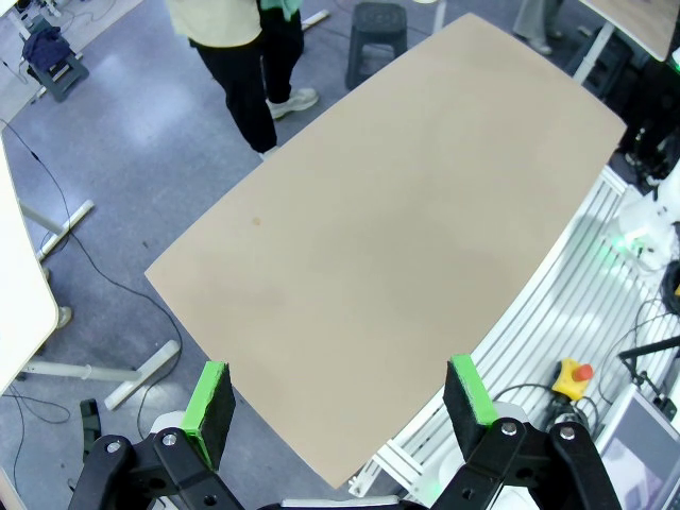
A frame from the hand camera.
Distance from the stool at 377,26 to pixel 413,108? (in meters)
1.1 meters
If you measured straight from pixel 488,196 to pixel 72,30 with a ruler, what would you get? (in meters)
approx 3.7 meters
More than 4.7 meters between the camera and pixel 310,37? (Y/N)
N
